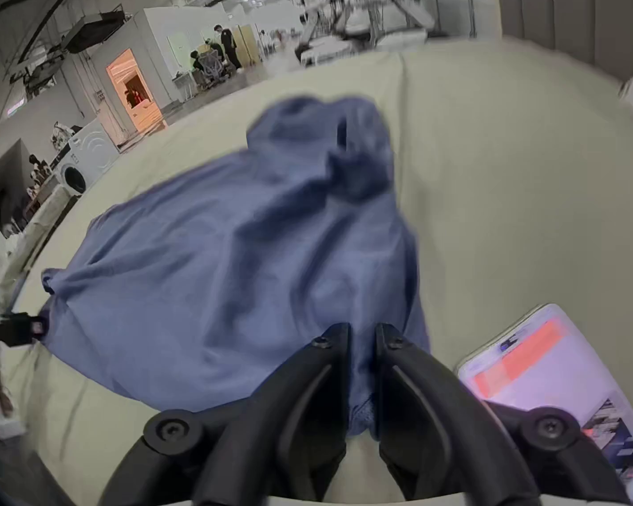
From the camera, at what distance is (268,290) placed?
0.15 meters

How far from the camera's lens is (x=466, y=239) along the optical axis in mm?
141

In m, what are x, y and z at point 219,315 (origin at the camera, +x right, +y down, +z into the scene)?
(-0.061, 0.039, 0.149)

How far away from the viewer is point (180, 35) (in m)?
4.72

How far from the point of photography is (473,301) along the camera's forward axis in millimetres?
119

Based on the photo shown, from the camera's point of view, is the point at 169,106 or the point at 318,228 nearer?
the point at 318,228

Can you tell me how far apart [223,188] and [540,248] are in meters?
0.29

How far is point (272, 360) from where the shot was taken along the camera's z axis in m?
0.13

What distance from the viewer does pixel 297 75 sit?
658mm

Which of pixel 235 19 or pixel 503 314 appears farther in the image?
pixel 235 19

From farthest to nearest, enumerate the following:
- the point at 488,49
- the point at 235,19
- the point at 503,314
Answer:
the point at 235,19 → the point at 488,49 → the point at 503,314

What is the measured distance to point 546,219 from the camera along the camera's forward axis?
0.12 meters

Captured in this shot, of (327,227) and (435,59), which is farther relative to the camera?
(435,59)

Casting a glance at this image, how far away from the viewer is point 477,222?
0.475 feet

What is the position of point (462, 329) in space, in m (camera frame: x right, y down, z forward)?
(0.074, 0.042, 0.113)

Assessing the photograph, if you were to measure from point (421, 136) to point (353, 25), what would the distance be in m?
5.20

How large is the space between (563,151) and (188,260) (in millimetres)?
357

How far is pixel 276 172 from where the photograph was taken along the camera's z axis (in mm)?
213

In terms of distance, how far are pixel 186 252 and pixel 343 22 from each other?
516.7cm

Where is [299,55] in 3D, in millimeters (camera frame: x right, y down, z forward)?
(-365, -2789, 2879)

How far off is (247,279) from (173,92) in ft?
25.80

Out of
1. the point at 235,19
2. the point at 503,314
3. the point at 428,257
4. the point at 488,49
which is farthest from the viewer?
the point at 235,19

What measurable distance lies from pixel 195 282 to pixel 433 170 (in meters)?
0.21
